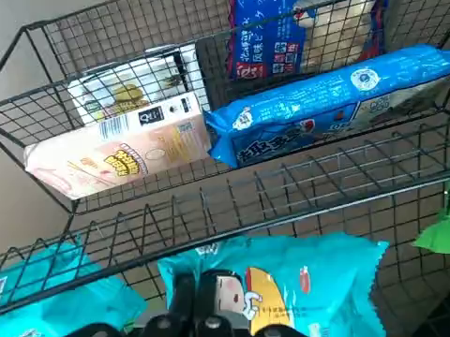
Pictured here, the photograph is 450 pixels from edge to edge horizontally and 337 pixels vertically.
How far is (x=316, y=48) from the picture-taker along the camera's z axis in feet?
1.421

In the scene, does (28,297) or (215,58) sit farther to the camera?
(215,58)

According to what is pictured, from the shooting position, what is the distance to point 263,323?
0.145 metres

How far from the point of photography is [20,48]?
0.441 m

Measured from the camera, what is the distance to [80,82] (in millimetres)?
415

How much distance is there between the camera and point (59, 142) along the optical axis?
0.987 feet

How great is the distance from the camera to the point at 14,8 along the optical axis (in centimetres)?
42.0

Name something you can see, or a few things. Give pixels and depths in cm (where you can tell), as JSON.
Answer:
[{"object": "wire rack", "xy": [105, 79]}, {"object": "teal chips bag", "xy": [302, 290], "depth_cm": 15.2}]

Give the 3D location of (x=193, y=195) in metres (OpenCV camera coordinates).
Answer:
(-0.048, 0.041, 0.554)

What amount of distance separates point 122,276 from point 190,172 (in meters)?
0.222

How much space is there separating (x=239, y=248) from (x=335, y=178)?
0.451m

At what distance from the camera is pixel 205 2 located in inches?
17.39

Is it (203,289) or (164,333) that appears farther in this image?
(203,289)

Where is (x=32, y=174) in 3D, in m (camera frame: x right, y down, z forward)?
(-0.165, 0.005, 0.307)

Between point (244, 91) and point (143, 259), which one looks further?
point (244, 91)

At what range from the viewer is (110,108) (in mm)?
429

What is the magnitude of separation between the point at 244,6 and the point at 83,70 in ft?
0.710

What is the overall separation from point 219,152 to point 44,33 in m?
0.278
